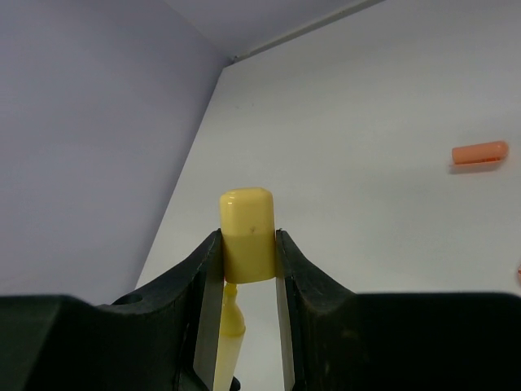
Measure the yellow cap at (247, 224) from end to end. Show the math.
True size ≈ 4.0 cm
Edges: (245, 188), (251, 281)
Apparent size = √((251 - 245)² + (281 - 188)²) = 93 px
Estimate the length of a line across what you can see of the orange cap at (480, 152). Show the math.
True size ≈ 1.7 cm
Edges: (479, 144), (482, 164)
Apparent size = √((482 - 479)² + (164 - 144)²) = 20 px
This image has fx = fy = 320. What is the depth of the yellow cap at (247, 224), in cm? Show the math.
Depth = focal length · true size / apparent size = 320 · 4.0 / 93 = 13.8 cm
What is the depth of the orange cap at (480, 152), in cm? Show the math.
Depth = focal length · true size / apparent size = 320 · 1.7 / 20 = 27.2 cm
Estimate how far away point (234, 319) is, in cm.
15.2
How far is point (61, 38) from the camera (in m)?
0.572
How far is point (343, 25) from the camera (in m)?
0.513
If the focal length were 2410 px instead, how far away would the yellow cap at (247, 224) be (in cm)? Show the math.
Depth = focal length · true size / apparent size = 2410 · 4.0 / 93 = 103.7 cm
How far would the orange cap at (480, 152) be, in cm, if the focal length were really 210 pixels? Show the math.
Depth = focal length · true size / apparent size = 210 · 1.7 / 20 = 17.9 cm
